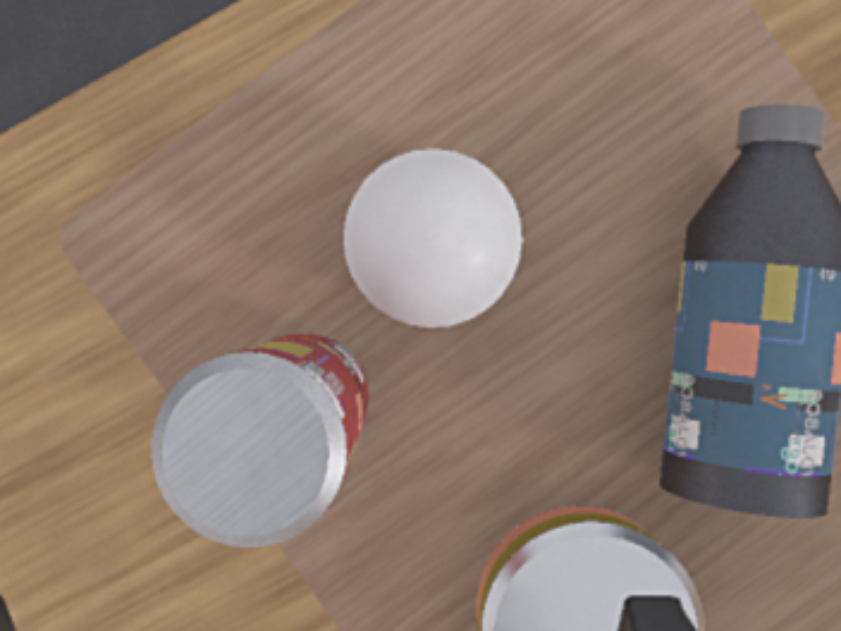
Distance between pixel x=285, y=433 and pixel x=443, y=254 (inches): 4
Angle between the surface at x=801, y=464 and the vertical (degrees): 73
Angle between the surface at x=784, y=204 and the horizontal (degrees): 32
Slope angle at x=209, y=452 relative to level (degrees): 0
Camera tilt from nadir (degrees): 1
